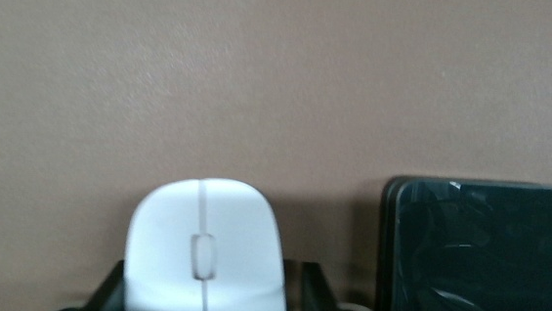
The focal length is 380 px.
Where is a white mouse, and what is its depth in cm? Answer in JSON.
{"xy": [205, 282], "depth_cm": 13.9}
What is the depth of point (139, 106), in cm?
15.8
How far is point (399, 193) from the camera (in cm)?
14.6
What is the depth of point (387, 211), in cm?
15.1
